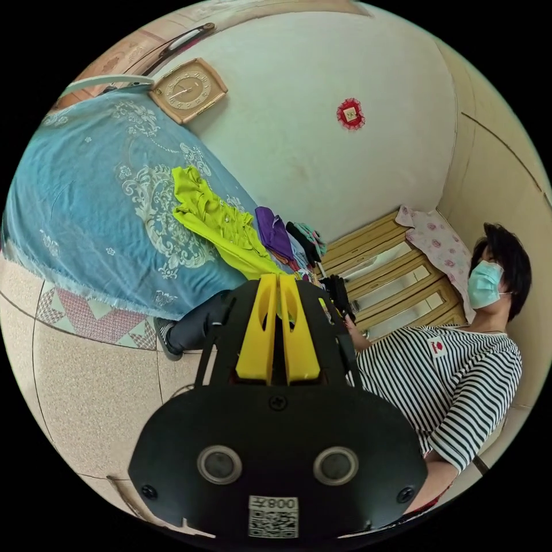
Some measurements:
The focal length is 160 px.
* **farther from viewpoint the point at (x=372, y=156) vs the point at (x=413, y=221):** The point at (x=413, y=221).
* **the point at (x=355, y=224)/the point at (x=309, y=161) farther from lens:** The point at (x=355, y=224).
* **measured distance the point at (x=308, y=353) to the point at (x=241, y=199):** 48.6 inches.
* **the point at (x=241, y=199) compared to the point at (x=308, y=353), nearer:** The point at (x=308, y=353).
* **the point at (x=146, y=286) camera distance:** 15.1 inches.
